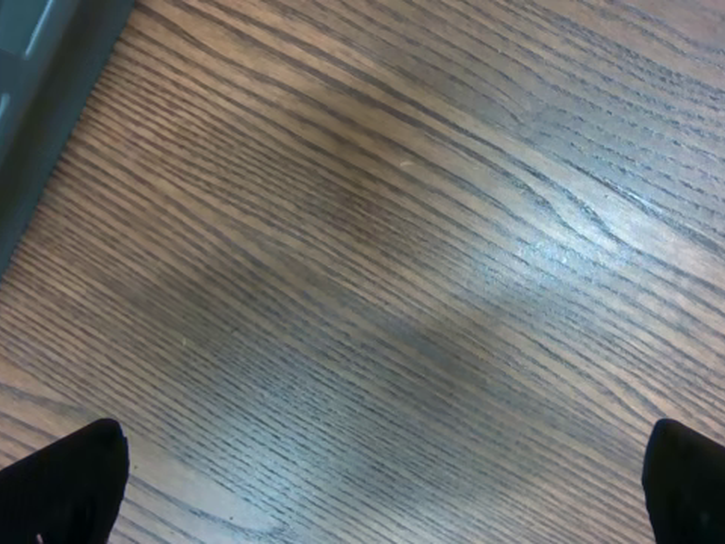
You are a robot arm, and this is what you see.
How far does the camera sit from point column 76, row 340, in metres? Point column 76, row 340 sits 0.188 m from the camera.
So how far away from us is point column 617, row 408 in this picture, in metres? Measured from the camera, point column 617, row 408 is 0.165 m away.
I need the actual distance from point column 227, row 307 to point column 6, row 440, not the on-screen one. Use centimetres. The distance of point column 227, row 307 from point column 6, row 440 is about 10.8 cm.
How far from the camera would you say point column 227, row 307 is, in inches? The camera is separated from point column 227, row 307 by 7.0 in.
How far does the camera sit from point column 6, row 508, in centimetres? Point column 6, row 508 has a depth from the camera of 6.9 cm.
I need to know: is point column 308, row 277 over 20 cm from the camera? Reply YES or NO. NO.
